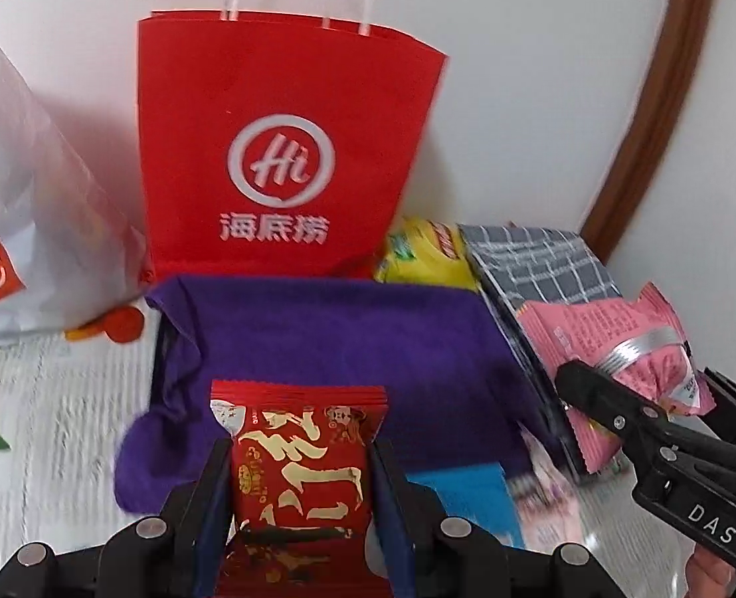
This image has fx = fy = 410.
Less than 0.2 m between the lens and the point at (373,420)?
yes
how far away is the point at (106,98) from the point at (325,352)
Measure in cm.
34.0 cm
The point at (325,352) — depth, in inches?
14.9 in
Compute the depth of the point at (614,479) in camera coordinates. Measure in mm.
360 mm
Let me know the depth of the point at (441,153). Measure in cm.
50.2 cm
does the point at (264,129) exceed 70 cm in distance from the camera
no
